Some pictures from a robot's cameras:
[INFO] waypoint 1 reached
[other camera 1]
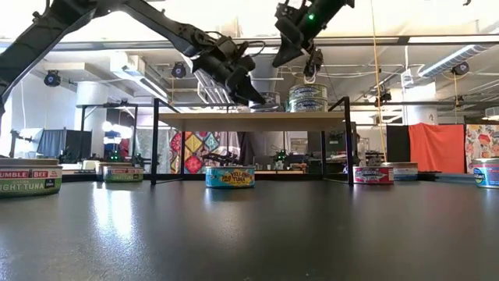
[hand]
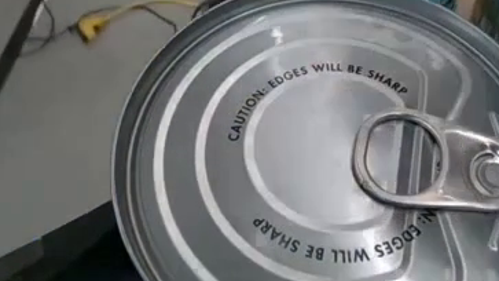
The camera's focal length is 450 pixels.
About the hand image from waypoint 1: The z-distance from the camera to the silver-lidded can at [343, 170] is 0.082 m.
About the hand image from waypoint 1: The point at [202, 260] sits 0.075 m from the camera.
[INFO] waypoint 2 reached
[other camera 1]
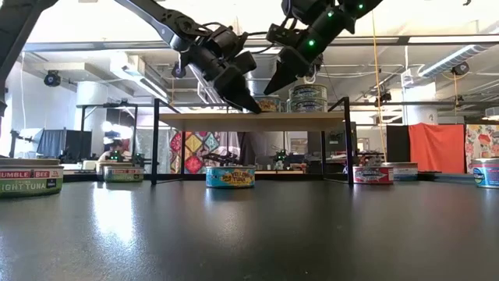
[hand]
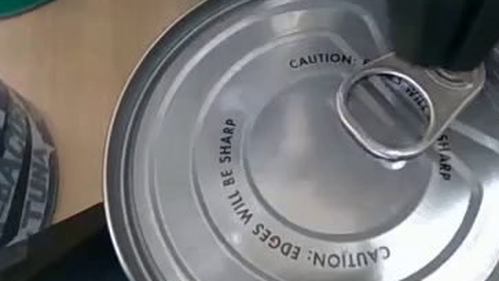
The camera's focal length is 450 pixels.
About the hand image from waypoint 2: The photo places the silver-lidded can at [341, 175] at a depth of 0.077 m.
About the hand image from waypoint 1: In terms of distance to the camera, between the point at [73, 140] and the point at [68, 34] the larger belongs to the point at [68, 34].
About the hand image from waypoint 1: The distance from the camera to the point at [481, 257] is 0.074 m.
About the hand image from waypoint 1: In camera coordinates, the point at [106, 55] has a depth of 1.625 m.
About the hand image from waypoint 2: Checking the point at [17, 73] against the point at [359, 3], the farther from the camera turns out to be the point at [17, 73].
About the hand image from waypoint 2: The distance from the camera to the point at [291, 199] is 0.077 m.
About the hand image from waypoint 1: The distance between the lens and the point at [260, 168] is 0.083 m.
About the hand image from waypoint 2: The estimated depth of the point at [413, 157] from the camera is 0.076 m.
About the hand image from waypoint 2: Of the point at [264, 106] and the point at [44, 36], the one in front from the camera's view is the point at [264, 106].
